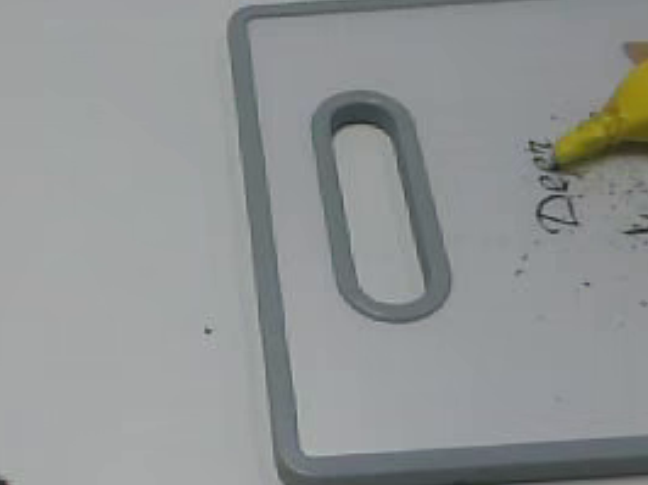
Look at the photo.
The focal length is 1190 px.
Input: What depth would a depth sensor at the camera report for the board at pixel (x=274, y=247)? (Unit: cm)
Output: ~42.9 centimeters.
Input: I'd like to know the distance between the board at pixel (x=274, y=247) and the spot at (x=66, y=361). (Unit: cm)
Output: ~8.5 centimeters.
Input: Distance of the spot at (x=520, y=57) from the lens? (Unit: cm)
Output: ~49.7 centimeters.
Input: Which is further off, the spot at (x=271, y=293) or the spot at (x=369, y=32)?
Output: The spot at (x=369, y=32).
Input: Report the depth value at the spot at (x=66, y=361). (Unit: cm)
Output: ~40.0 centimeters.
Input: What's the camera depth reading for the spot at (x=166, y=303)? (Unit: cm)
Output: ~41.7 centimeters.
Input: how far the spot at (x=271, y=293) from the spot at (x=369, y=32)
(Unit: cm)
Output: ~14.2 centimeters.
